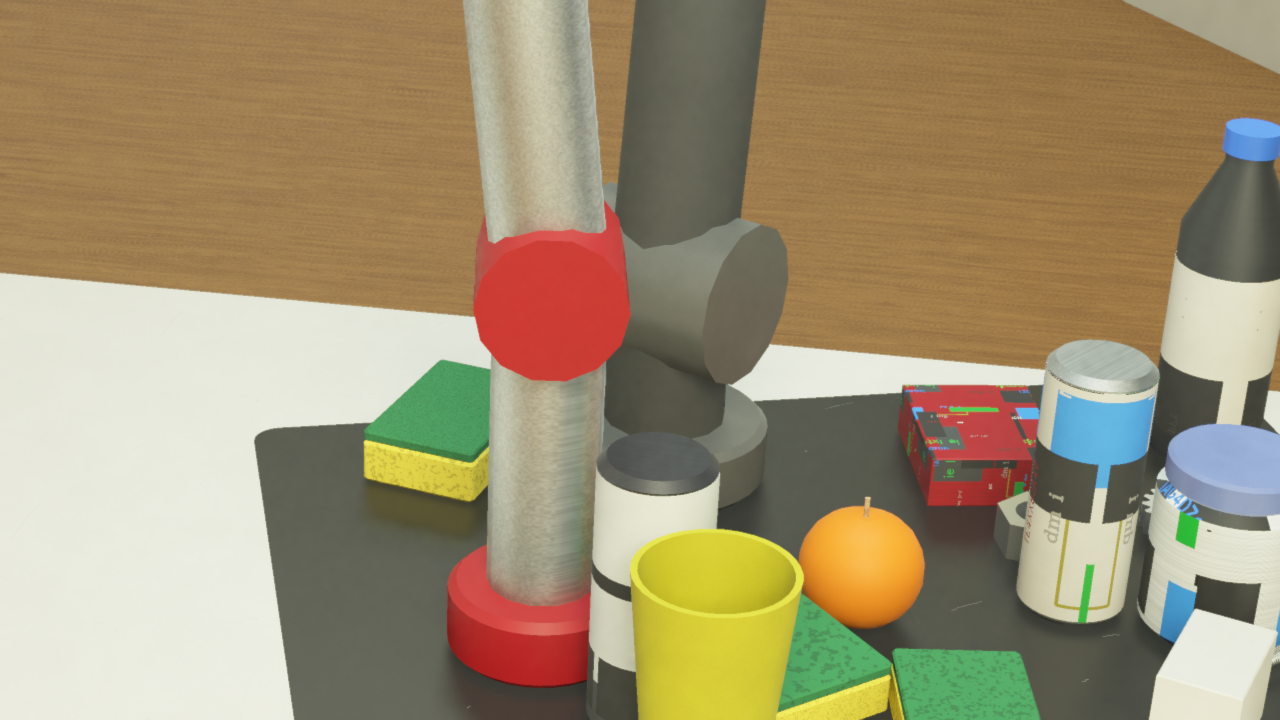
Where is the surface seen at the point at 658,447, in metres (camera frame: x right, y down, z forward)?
(0.008, 0.038, 1.010)

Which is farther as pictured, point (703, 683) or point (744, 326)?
point (744, 326)

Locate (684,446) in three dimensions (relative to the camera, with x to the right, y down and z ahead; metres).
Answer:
(0.019, 0.037, 1.012)

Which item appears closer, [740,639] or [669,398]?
[740,639]

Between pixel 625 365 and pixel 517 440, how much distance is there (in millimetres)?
187

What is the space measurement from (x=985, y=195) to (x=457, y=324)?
2.769 meters

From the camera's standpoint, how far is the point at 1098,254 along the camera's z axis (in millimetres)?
3876

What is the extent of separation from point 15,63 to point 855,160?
63.76 inches

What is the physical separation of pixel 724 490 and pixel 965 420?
148mm

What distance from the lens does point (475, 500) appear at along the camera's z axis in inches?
48.66

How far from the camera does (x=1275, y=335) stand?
128.4 centimetres

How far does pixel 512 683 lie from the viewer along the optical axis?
1076mm

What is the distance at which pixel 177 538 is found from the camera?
1187 millimetres

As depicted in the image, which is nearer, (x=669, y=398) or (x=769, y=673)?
(x=769, y=673)

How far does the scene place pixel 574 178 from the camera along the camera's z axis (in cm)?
99.2

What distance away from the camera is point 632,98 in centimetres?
117.9

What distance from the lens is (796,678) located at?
3.438ft
